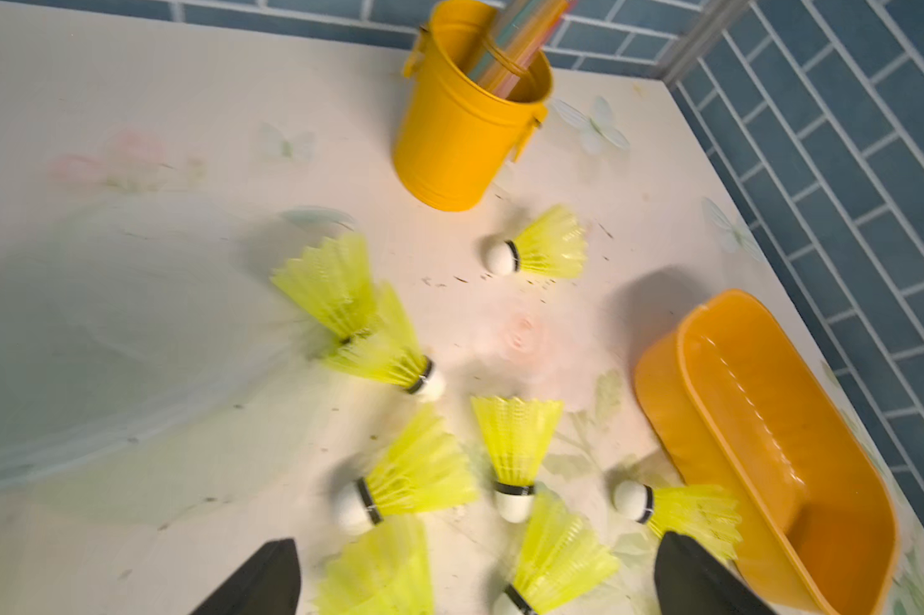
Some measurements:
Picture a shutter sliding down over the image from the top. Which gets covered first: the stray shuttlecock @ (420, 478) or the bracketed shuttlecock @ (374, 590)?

the stray shuttlecock

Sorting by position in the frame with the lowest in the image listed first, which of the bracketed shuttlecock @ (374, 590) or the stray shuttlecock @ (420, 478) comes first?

the bracketed shuttlecock

